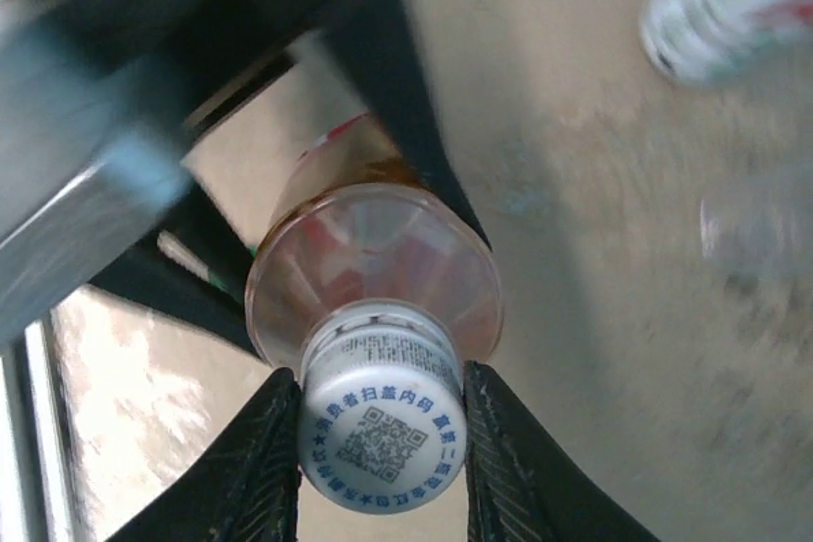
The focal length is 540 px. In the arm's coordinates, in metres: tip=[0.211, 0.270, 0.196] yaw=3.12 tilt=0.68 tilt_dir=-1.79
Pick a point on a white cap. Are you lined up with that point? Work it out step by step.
White cap: pixel (380, 428)
Where the gripper would land if lowered vertically: (384, 394)
Gap right in the image ≈ -0.002 m
Gap up in the image ≈ -0.004 m
Image right, in the arm's axes = (cos(yaw), sin(yaw)) = (cos(3.12), sin(3.12)) = (-1.000, 0.022)
Image up, in the arm's axes = (-sin(yaw), cos(yaw)) = (-0.022, -1.000)
Move = gap right × image right + gap up × image up = -0.002 × (-1.000, 0.022) + (-0.004) × (-0.022, -1.000) = (0.002, 0.004) m
Target = tip + move = (0.211, 0.270) + (0.002, 0.004) = (0.213, 0.274) m
Length of the move = √(0.002² + 0.004²) = 0.004 m
Lined up (within 0.02 m)? 0.004 < 0.02, so yes
